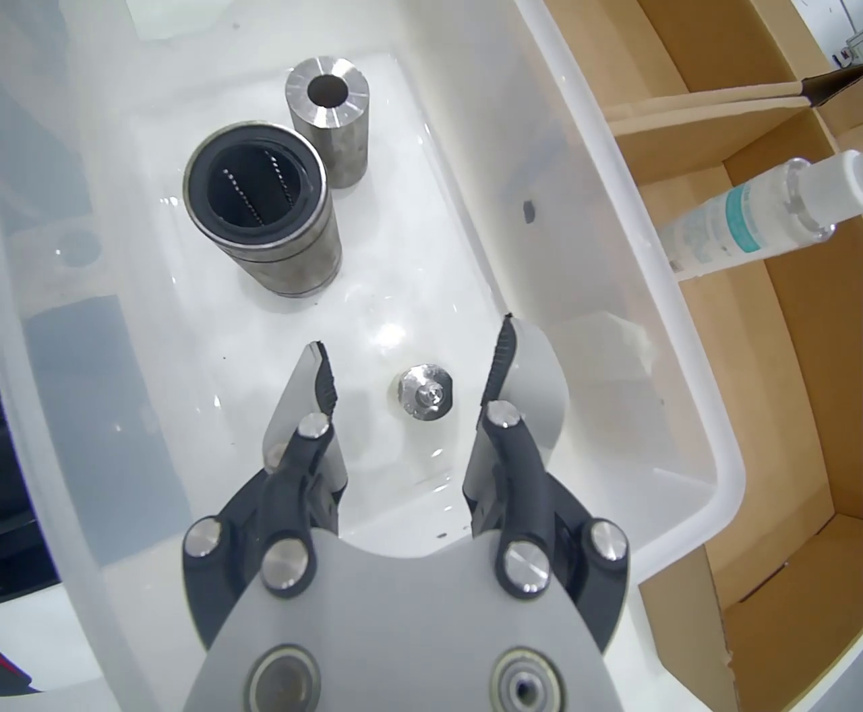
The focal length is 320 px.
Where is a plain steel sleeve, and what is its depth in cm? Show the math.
Pixel: (330, 122)
Endpoints: (292, 122), (368, 122)
Span in pixels = 368 − 292 = 76 px
Actual span ≈ 3.5 cm
Depth = focal length × actual span ÷ span in pixels = 320 × 3.5 ÷ 76 = 14.7 cm
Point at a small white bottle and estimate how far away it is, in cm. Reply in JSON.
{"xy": [756, 217], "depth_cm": 12.9}
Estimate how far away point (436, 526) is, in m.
0.18
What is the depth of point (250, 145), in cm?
12.0
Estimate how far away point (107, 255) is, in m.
0.17
